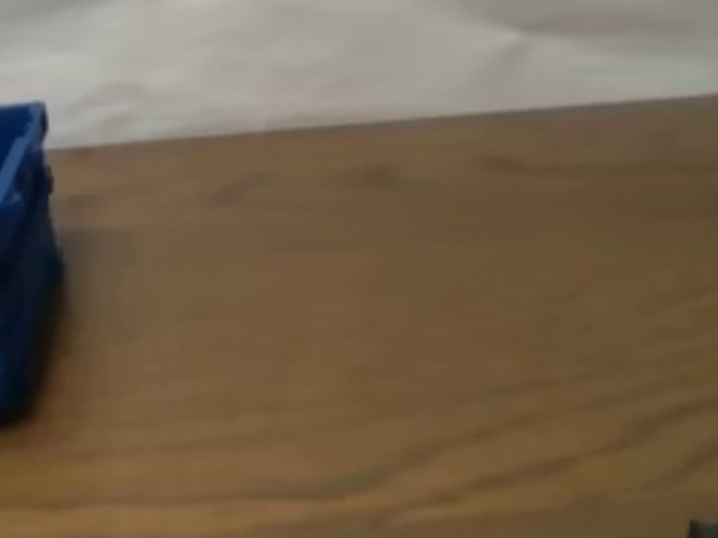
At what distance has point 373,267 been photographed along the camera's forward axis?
47.7cm

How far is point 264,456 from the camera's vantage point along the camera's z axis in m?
0.36

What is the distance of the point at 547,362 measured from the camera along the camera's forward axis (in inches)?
16.16

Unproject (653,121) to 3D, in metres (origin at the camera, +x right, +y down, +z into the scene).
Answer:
(0.188, -0.096, 0.628)

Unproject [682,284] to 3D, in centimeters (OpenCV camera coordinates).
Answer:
(15.0, 0.7, 46.1)

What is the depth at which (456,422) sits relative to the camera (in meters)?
0.38

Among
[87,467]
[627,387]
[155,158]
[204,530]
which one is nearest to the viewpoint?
[204,530]

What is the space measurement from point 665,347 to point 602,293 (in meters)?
0.05

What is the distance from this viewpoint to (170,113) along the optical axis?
590 mm

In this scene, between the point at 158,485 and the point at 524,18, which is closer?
the point at 158,485

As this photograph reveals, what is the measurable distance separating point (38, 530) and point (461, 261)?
9.67 inches

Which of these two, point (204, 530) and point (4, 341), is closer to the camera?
point (204, 530)

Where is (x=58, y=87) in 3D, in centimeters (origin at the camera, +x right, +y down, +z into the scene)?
(-18.8, -11.4, 56.5)

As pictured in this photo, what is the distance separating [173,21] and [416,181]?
0.17m

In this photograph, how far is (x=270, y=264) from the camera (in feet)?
1.56

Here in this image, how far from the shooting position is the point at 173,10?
1.805ft

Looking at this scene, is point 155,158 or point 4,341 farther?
point 155,158

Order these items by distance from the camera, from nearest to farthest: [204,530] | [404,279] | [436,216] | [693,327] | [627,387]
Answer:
[204,530]
[627,387]
[693,327]
[404,279]
[436,216]

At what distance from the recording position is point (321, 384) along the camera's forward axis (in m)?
0.40

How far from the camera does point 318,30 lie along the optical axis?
577 mm

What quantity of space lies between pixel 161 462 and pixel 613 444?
0.17 metres

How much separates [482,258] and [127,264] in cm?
18.1

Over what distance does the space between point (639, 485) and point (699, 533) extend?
261 mm
